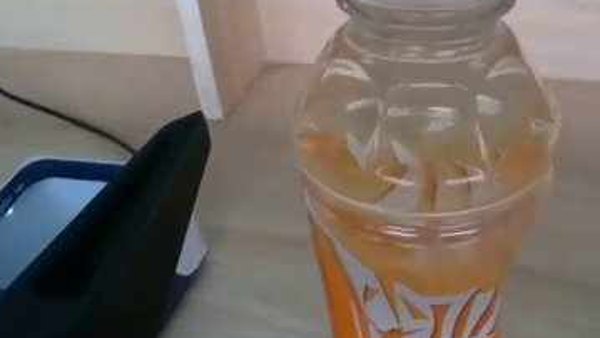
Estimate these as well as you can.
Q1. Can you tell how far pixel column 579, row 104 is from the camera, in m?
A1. Approximately 0.394 meters.

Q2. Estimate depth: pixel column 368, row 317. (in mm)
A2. Approximately 136 millimeters.

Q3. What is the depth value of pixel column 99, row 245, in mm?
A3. Approximately 88 millimeters.

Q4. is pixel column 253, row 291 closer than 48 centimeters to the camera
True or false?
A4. True.

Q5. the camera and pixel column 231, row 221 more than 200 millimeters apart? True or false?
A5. True.

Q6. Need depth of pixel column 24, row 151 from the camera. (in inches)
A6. Approximately 17.4 inches.

